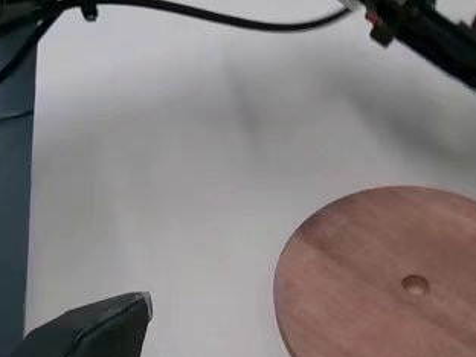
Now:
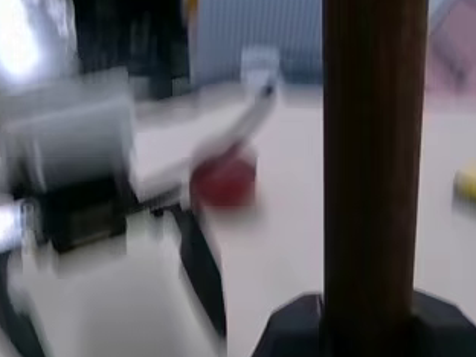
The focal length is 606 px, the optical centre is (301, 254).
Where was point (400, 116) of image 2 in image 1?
moved
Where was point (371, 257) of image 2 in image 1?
moved
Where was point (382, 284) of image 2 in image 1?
moved
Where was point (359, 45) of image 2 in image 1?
moved
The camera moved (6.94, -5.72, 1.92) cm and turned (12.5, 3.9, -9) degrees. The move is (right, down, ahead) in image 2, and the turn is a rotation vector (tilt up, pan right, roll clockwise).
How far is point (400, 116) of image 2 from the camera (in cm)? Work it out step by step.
Same point in image 1: it moved, so can't triangulate
Estimated depth: about 7.3 cm
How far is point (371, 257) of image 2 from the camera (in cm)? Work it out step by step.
Same point in image 1: it moved, so can't triangulate
Estimated depth: about 7.8 cm
